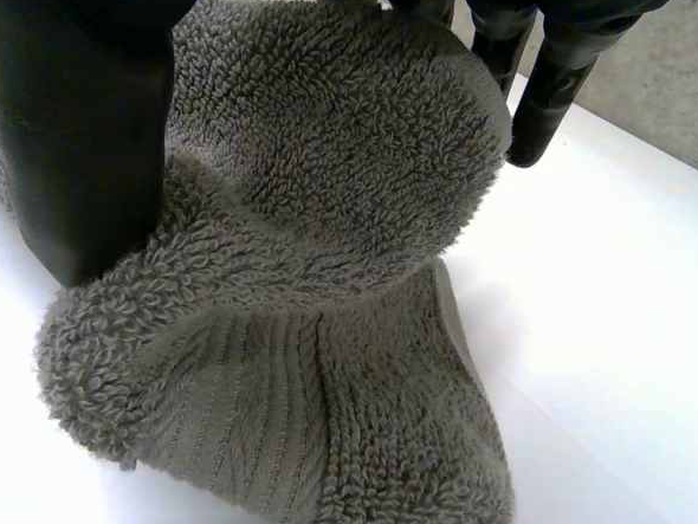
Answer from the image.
Q: If you measured straight from the surface at x=695, y=141 to the surface at x=596, y=151 with a ruler, what would you get? Round it. Tell me briefly.
A: The distance is about 16 centimeters.
Q: Say the depth of the surface at x=596, y=151. Round it. Tell me briefly.
A: Estimated at 52 centimeters.
Q: is the surface at x=674, y=149 further away than 100 centimeters from cam
Write 1 for yes and 0 for no.
A: 0
Q: Which sits further from the lens, the surface at x=625, y=176 or the surface at x=562, y=214? Tell me briefly.
A: It would be the surface at x=625, y=176.
Q: For this image, is the surface at x=695, y=141 less than 100 centimeters away from the camera? Write 1 for yes and 0 for no.
A: 1
